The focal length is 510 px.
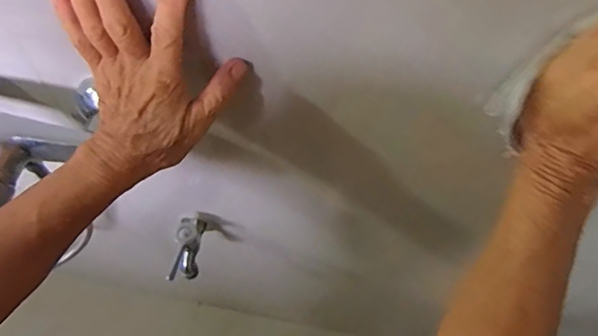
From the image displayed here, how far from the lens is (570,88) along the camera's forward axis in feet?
0.82

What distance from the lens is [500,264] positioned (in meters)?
0.30

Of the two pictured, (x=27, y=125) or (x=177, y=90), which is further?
(x=27, y=125)

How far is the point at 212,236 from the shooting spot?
1.16 metres

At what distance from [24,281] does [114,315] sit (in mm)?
882

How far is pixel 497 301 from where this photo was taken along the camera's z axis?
0.29 metres

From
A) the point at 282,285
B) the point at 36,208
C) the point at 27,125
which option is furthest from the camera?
the point at 282,285

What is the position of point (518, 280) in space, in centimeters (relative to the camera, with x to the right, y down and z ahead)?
(12.5, 6.4, 29.0)

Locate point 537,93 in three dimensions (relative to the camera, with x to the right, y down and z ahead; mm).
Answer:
(124, -39, 266)

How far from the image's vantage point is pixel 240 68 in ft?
1.15

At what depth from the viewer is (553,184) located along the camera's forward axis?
0.28 m

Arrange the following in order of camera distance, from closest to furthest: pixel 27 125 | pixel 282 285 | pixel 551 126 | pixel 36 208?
pixel 551 126, pixel 36 208, pixel 27 125, pixel 282 285

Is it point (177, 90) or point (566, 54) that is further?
point (177, 90)

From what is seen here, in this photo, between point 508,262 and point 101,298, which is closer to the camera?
point 508,262

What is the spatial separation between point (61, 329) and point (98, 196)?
3.103 feet

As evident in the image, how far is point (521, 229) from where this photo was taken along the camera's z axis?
0.958 ft

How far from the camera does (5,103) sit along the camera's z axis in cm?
46.3

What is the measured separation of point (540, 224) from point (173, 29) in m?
0.24

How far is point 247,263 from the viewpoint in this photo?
1154 millimetres

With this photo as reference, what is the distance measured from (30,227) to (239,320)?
34.11 inches

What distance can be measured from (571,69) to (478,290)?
0.443ft

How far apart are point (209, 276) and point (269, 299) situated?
0.15 m

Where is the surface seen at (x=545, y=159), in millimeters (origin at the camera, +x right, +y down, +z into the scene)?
(136, -5, 283)
